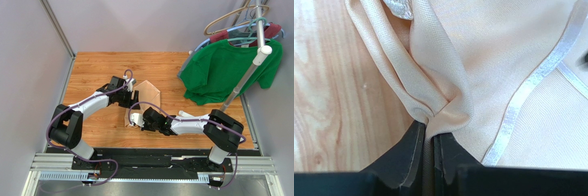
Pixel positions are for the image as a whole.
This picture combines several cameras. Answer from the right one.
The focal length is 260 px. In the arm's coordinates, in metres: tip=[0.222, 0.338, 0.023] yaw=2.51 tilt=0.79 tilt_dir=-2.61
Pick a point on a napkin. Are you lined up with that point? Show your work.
Napkin: at (512, 31)
Spot straight below the gripper: (420, 122)
Gap right in the image ≈ 0.063 m
Gap up in the image ≈ 0.055 m
Image right, in the arm's axes = (cos(yaw), sin(yaw)) = (cos(2.51), sin(2.51)) = (-0.807, 0.590)
Image up, in the arm's axes = (-sin(yaw), cos(yaw)) = (-0.590, -0.807)
Move = gap right * image right + gap up * image up = 0.063 * (-0.807, 0.590) + 0.055 * (-0.590, -0.807) = (-0.083, -0.007) m
Target = tip + move = (0.222, 0.338) + (-0.083, -0.007) = (0.139, 0.331) m
Length of the move = sqrt((-0.083)^2 + (-0.007)^2) = 0.083 m
Lined up (within 0.02 m)? 0.083 >= 0.02, so no
